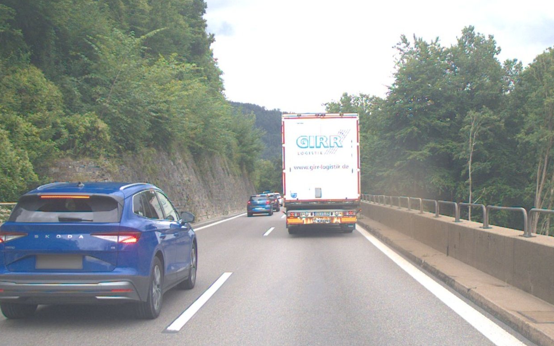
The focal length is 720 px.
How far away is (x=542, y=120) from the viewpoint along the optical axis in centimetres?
6800

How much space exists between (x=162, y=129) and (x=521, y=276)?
85.4 feet

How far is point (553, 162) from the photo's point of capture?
7158cm

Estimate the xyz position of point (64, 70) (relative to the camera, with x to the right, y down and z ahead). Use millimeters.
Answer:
(-8191, -3775, 28752)

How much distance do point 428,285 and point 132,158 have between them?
20.2 metres

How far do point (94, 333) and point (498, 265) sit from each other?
262 inches

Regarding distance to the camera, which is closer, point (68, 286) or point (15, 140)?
point (68, 286)

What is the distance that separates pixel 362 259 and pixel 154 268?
8588 mm

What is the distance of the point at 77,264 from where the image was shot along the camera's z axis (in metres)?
7.10

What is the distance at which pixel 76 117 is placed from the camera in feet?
84.9

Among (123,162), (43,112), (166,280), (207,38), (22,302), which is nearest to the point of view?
(22,302)

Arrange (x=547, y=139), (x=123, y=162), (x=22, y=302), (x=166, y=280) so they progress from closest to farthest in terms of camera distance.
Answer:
(x=22, y=302) → (x=166, y=280) → (x=123, y=162) → (x=547, y=139)

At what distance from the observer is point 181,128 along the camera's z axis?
35.4 m

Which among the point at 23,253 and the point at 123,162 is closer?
the point at 23,253

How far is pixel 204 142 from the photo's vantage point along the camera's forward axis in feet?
157

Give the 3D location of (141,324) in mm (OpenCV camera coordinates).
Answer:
(-1423, 1519, 7715)

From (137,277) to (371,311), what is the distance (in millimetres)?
3085

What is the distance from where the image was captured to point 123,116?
2705cm

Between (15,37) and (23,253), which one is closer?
(23,253)

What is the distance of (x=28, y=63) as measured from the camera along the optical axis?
83.4ft

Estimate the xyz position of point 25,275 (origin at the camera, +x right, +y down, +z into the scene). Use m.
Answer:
(-2.41, 0.94, 7.10)

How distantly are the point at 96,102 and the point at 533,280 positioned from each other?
20.9 meters

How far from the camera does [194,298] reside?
10.5m
